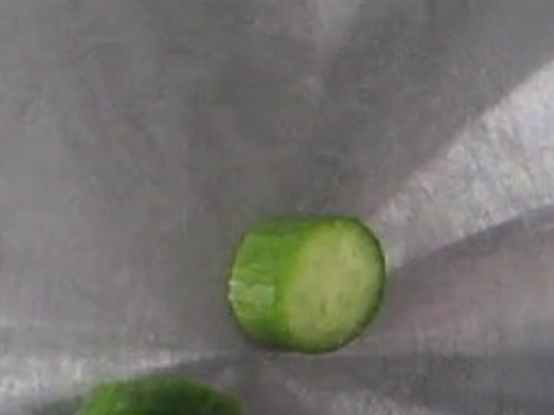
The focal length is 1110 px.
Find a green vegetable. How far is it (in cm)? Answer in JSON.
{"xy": [309, 276], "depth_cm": 17.6}
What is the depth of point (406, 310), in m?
0.200
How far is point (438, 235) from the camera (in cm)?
20.4
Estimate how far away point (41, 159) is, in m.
0.169
